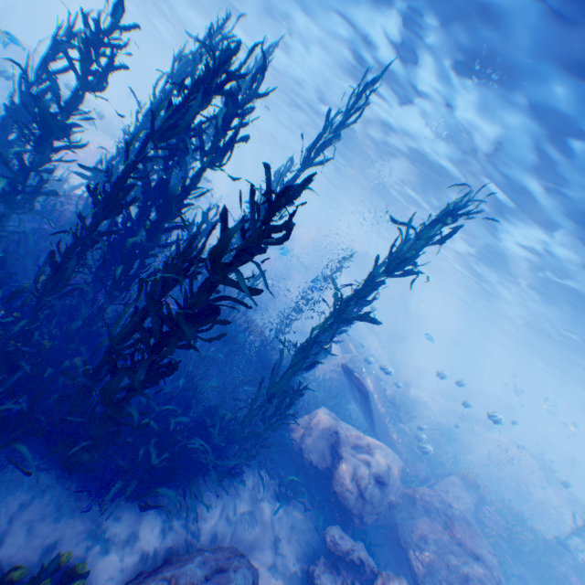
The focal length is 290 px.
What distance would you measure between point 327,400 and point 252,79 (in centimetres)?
1131

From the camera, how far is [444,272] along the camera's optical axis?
1378 inches

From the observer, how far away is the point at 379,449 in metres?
8.66

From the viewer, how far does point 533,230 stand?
14.6 m

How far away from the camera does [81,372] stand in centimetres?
574

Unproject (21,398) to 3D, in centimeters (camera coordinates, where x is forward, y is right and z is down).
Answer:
(448, -415, 163)

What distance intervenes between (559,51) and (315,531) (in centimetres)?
1359

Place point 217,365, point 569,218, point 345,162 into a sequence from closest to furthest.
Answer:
1. point 217,365
2. point 569,218
3. point 345,162

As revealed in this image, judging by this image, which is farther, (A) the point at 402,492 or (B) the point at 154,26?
(B) the point at 154,26

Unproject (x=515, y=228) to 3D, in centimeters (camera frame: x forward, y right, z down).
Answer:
(1569, 1194, -341)

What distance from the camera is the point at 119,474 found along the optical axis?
5.09 m

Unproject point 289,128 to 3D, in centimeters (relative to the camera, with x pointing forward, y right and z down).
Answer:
(3031, -33, -1700)

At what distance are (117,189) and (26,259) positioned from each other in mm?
4341

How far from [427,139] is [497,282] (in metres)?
16.3

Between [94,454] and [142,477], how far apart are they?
116 cm

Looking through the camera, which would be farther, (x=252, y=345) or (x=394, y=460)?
(x=252, y=345)

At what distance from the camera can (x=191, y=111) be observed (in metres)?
3.85

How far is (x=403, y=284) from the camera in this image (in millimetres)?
37125

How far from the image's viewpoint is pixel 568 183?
34.7ft

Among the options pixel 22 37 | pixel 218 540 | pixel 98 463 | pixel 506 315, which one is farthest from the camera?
pixel 22 37

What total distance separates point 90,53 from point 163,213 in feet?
10.2

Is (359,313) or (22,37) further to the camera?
(22,37)

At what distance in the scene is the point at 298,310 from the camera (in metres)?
10.4
